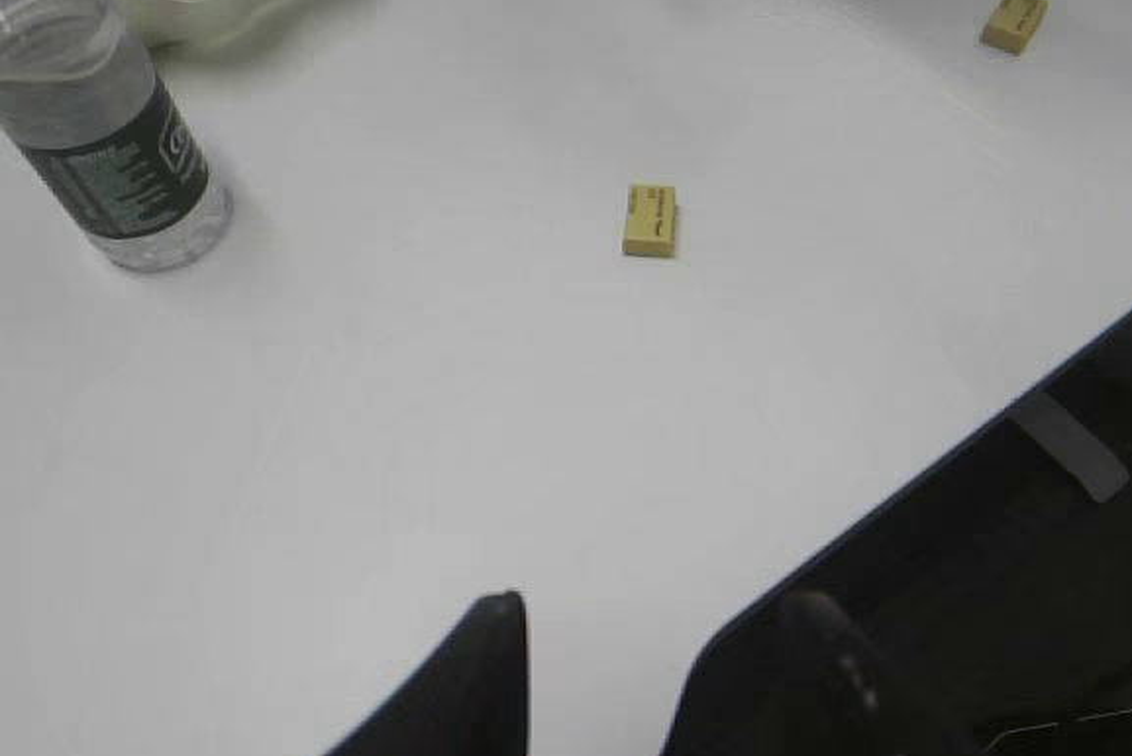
the bottle near <89, 114> distance from viewpoint:
35.1 cm.
the eraser near <652, 203> breadth:
2.1 cm.
sensor-to-eraser near <652, 203> distance:
42.1 cm.
